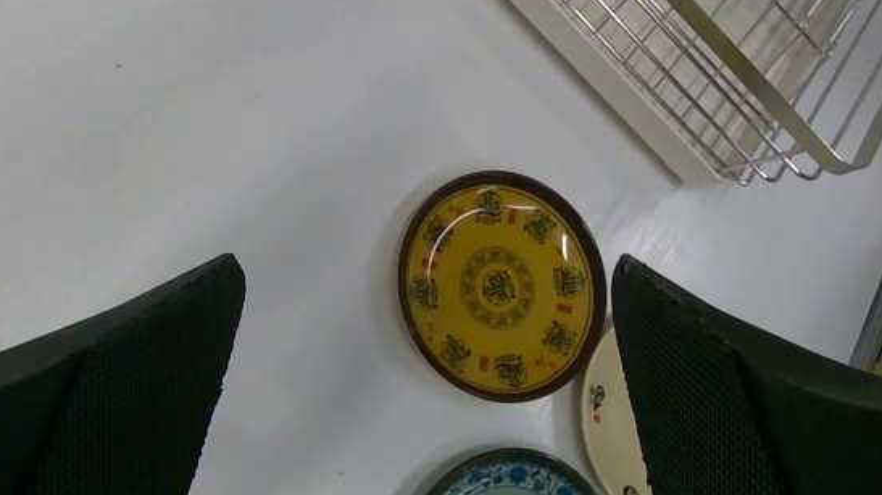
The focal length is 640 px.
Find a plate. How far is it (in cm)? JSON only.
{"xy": [500, 265], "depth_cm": 42.8}
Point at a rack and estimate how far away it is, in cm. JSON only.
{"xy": [750, 12], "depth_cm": 56.2}
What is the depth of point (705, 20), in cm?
37.2
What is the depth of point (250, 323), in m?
0.362
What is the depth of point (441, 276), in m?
0.410
